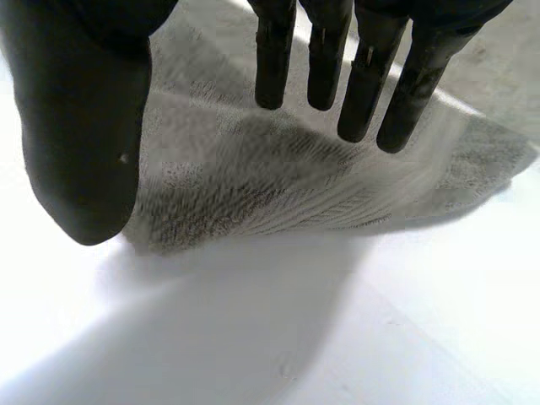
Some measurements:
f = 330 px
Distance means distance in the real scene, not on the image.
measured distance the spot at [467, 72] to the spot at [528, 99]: 100 mm
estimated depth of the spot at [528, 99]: 524 mm
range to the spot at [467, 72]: 559 mm
